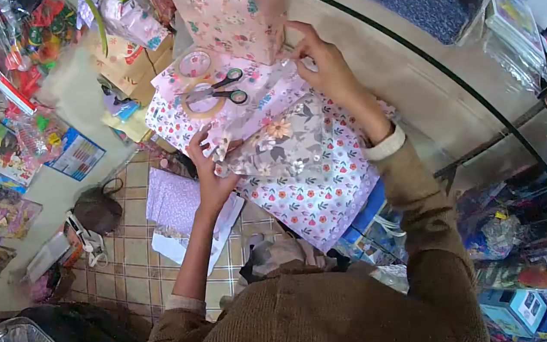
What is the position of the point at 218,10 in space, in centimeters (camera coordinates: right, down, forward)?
(-9.7, -29.5, 41.7)

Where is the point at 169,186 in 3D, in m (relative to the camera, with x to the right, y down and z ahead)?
(-0.556, 0.092, 1.360)

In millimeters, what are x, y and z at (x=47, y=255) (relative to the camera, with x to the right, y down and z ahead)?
(-1435, 629, 1200)

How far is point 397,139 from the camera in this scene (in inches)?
13.61

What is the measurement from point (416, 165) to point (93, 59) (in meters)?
1.162

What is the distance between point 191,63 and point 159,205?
3.275ft

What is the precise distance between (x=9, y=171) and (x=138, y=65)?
77.1 centimetres

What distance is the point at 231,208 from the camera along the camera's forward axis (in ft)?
4.618

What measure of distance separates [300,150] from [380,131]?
128mm

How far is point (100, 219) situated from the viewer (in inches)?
54.76

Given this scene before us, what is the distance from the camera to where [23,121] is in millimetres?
683

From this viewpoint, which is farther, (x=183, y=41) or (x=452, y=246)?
(x=183, y=41)

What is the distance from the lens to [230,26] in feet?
1.522

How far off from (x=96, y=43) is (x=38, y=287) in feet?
5.173

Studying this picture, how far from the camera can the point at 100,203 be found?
1.439 metres

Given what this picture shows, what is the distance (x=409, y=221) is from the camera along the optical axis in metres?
0.372

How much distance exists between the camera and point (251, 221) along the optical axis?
58.06 inches

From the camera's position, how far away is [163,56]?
924mm

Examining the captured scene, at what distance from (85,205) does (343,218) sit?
5.136ft
